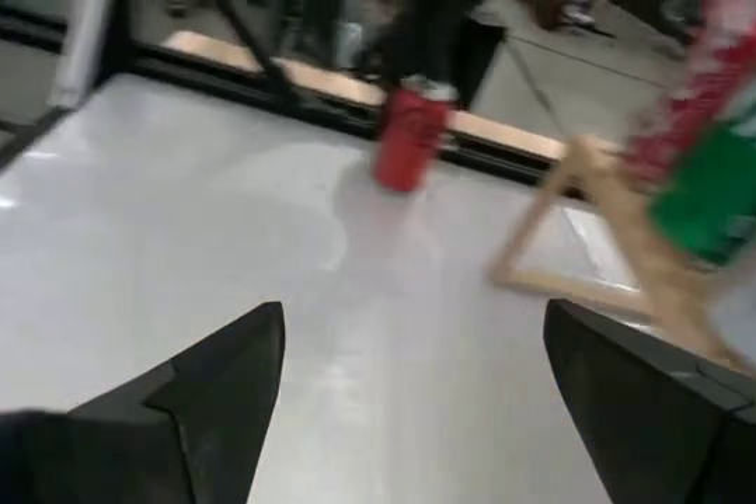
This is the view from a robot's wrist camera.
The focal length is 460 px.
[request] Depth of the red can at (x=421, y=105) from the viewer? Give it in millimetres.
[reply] Its depth is about 465 mm.
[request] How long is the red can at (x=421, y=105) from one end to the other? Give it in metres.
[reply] around 0.120 m
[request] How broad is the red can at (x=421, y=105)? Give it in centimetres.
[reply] Looks like 6.1 cm.
